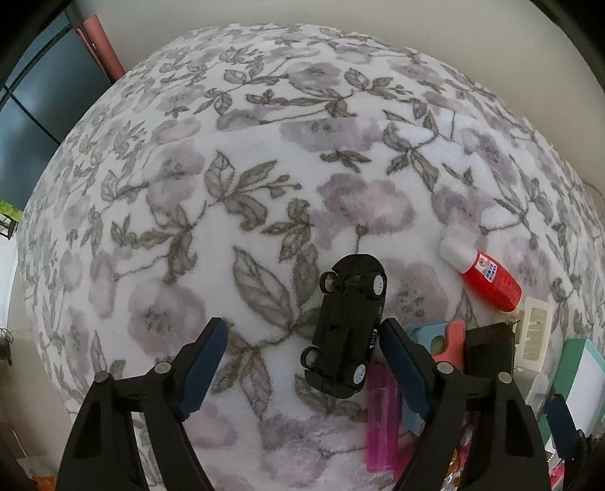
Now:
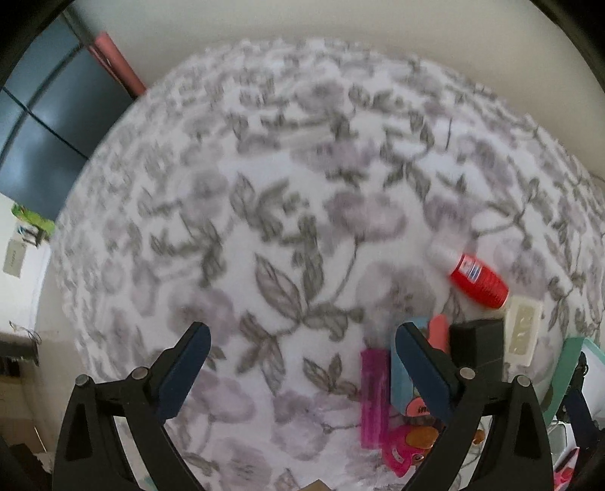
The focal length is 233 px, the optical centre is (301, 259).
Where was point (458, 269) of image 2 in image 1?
[474, 267]
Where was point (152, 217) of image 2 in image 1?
[115, 201]
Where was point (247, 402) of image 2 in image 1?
[227, 427]
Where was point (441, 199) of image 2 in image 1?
[449, 191]
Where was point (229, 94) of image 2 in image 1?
[213, 71]
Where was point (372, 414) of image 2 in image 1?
[379, 436]
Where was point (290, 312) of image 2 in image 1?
[278, 318]
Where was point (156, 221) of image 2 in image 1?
[119, 206]
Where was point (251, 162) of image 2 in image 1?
[233, 138]
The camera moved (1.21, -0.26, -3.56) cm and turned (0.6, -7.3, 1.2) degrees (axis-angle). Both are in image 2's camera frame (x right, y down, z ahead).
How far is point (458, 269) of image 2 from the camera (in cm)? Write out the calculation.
In image 1: (474, 267)
Lens distortion: too large to triangulate
Estimated depth ~ 14.0 cm
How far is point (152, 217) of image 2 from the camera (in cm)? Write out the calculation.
In image 1: (115, 201)
Lens distortion: too large to triangulate
Estimated depth ~ 23.3 cm
